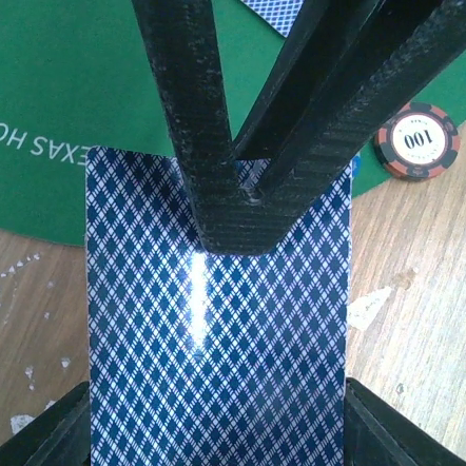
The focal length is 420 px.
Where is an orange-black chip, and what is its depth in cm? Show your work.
Pixel: (418, 144)
Endpoints: (388, 171), (448, 117)
Size in pixels = sqrt((448 - 388)^2 + (171 - 117)^2) = 81 px
True size ≈ 4.1 cm
Depth = focal length * true size / size in pixels = 420 * 4.1 / 81 = 21.3 cm
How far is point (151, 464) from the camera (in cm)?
8.2
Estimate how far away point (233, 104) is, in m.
0.218
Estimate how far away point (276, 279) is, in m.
0.083
